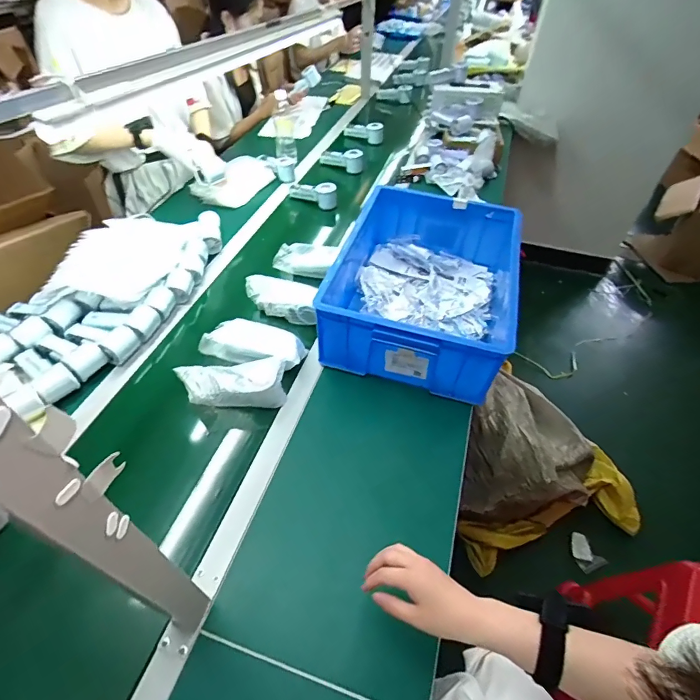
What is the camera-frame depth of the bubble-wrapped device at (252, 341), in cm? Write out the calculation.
Edge pixels: (203, 334), (305, 357)
Physical size across the view ≈ 21.1 cm
Size in pixels = √((305 - 203)² + (357 - 334)²) = 105 px
Focal length ≈ 410 px
Depth = focal length × physical size / size in pixels = 410 × 21.1 / 105 = 82.4 cm
